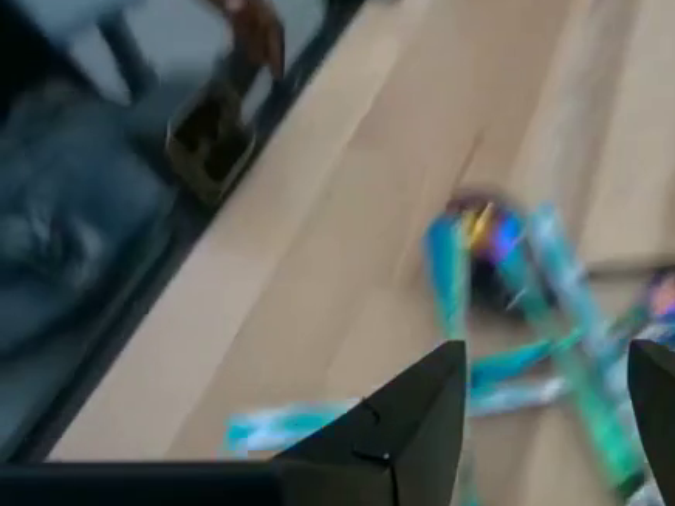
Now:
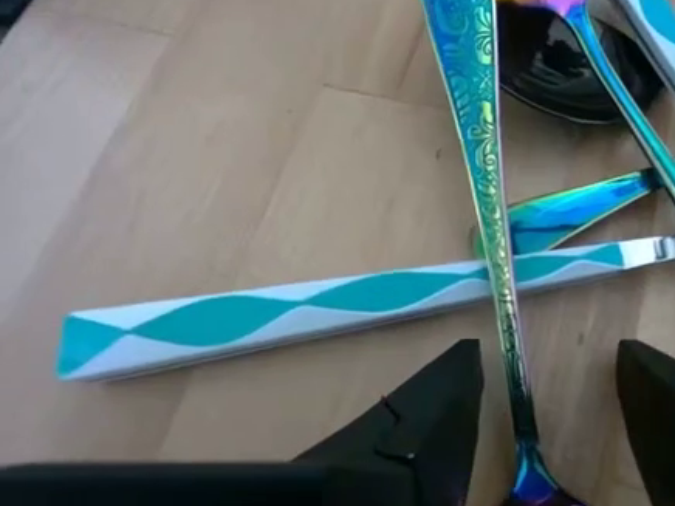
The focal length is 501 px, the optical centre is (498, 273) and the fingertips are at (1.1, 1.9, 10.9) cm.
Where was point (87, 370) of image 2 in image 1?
[240, 446]
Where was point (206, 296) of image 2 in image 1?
[303, 404]
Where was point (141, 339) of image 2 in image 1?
[267, 431]
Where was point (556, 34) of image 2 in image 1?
[496, 276]
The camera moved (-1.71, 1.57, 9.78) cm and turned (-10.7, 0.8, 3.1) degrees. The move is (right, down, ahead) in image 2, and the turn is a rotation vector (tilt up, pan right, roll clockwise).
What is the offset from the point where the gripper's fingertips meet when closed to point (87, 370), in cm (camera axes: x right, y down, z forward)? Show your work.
In image 1: (240, 446)
Lens distortion: small
Corrected for the turn = (240, 446) rotated by (10.7, -0.8, -3.1) degrees = (250, 360)
Shift in x = 250 - 87 = 163 px
Pixels from centre = 250 - 498 = -248 px
Depth = (focal length · move right - pixels from centre · move ahead) / shift = (501 · (-1.71) - (-248) · 9.78) / 163 = (-856.71 - (-2425.44)) / 163 = 1568.73 / 163 = 9.6 cm
Right of the camera = (x - centre x) · depth / focal length = (87 - 498) · 9.6 / 501 = -7.9 cm
Down from the camera = (y - centre y) · depth / focal length = (370 - 273) · 9.6 / 501 = 1.9 cm
Offset = (right, down, depth) - fingertips = (-7.9, 1.9, 9.6) - (1.1, 1.9, 10.9) = (-9.0, 0.0, -1.3) cm
If I closed now, would that point be between the fingertips? no
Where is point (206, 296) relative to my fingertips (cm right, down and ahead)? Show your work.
In image 1: (303, 404)
Lens distortion: small
Corrected for the turn = (303, 404) rotated by (10.7, -0.8, -3.1) degrees = (306, 318)
Shift in x = 306 - 206 = 100 px
Pixels from centre = 306 - 498 = -192 px
Depth = (focal length · move right - pixels from centre · move ahead) / shift = (501 · (-1.71) - (-192) · 9.78) / 100 = (-856.71 - (-1877.76)) / 100 = 1021.05 / 100 = 10.2 cm
Right of the camera = (x - centre x) · depth / focal length = (206 - 498) · 10.2 / 501 = -5.9 cm
Down from the camera = (y - centre y) · depth / focal length = (296 - 273) · 10.2 / 501 = 0.5 cm
Offset = (right, down, depth) - fingertips = (-5.9, 0.5, 10.2) - (1.1, 1.9, 10.9) = (-7.0, -1.4, -0.7) cm
If I closed now, would that point be between the fingertips? no
